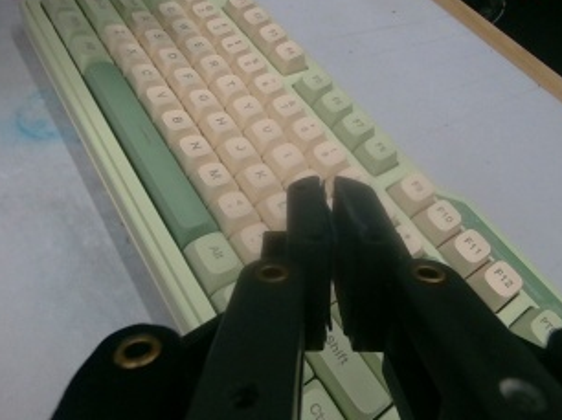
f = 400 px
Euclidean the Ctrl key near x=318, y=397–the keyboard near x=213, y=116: 13.8 centimeters.
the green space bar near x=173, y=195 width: 1.7 centimeters.
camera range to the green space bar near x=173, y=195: 17.2 centimeters.
